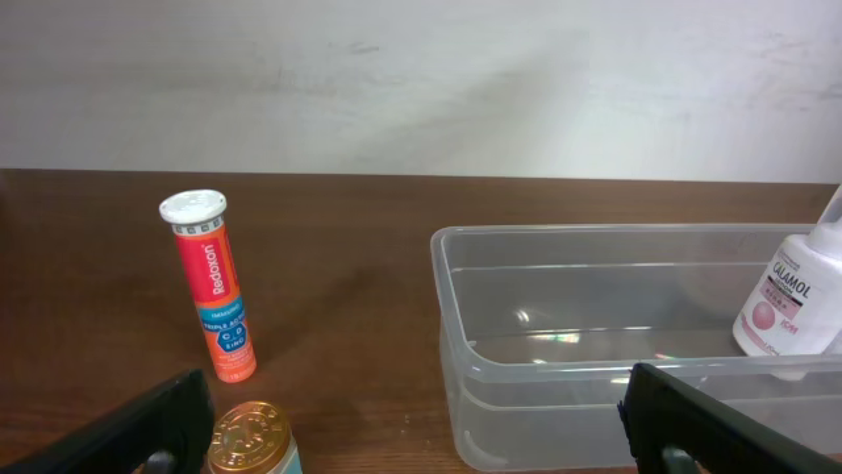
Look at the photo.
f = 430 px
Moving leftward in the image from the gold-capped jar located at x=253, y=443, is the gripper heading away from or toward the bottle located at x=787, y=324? away from
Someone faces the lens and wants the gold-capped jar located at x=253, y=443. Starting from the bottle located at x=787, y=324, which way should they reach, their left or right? right
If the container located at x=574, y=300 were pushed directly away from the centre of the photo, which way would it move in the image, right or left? right
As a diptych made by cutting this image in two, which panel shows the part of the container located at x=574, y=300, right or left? right
